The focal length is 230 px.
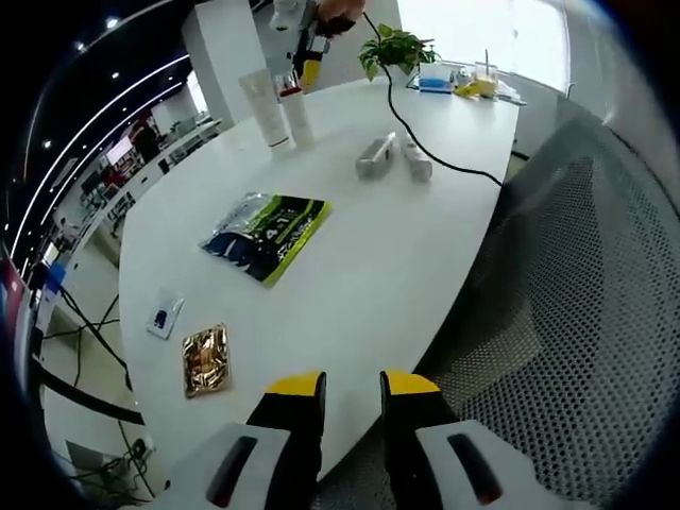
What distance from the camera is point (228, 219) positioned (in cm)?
28.1

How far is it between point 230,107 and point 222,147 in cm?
217.0

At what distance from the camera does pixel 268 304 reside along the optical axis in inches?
7.39

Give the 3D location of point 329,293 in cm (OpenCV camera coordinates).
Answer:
(-1.7, 2.1, 18.4)

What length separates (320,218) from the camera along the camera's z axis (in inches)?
9.52

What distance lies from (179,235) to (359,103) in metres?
0.66

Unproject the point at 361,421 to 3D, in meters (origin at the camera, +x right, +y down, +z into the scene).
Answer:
(0.007, 0.099, 0.121)

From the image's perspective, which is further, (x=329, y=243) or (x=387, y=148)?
(x=387, y=148)

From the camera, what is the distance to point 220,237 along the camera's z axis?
0.26 metres

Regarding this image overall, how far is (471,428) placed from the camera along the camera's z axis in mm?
51

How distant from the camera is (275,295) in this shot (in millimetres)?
192

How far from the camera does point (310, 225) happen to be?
235 mm

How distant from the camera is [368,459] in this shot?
10.5 cm

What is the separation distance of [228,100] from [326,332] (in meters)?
2.94

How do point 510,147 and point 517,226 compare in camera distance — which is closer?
point 517,226

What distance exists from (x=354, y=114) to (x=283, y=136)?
0.869 feet

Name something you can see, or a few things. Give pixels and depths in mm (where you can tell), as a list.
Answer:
- gold packet (205, 359): 162 mm
- bottle (298, 111): 333 mm
- white tube (267, 107): 299 mm
- mesh chair (574, 298)

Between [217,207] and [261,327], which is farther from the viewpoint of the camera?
[217,207]
